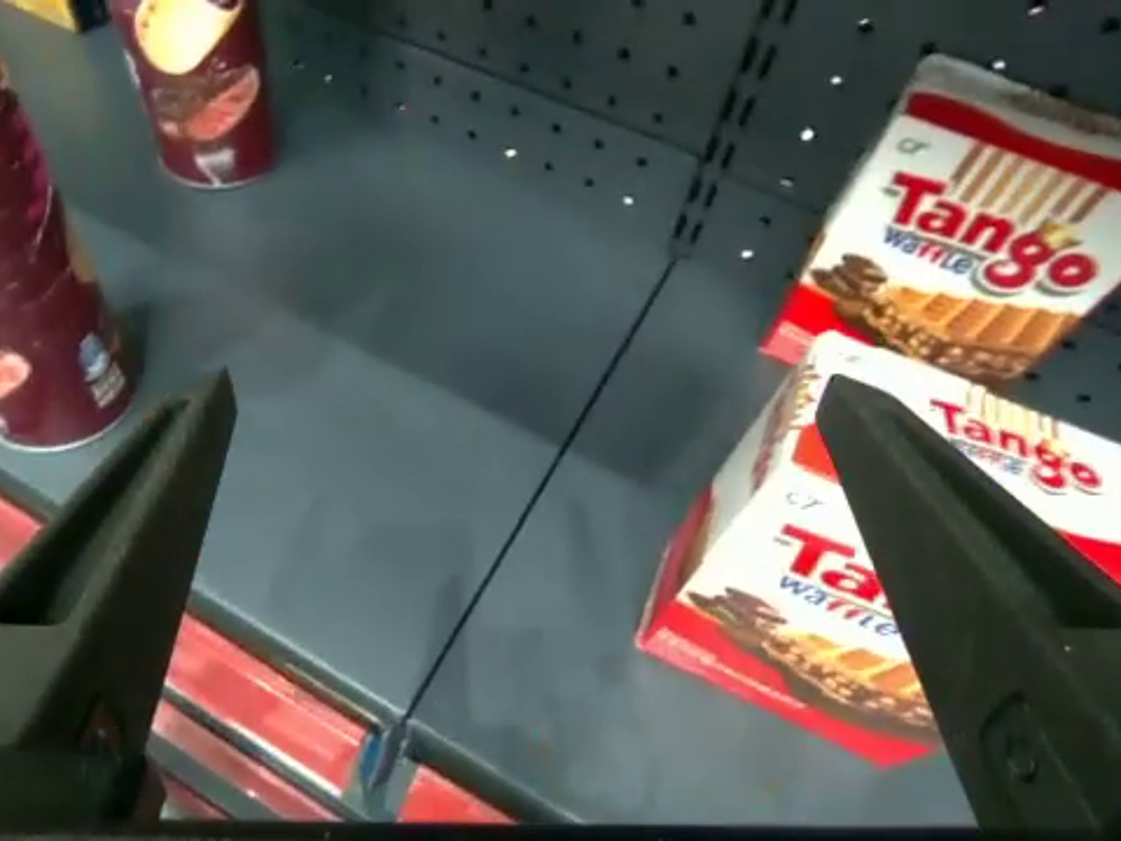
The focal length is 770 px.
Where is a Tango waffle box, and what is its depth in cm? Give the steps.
Pixel: (1019, 197)
Edges: (851, 182), (1092, 305)
Size in the image = sqrt((1092 - 851)^2 + (305 - 182)^2) = 271 px
Real size: about 10.0 cm
Depth = focal length * real size / size in the image = 770 * 10.0 / 271 = 28.4 cm
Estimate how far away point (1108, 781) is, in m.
0.066
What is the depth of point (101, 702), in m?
0.078
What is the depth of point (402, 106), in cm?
45.5
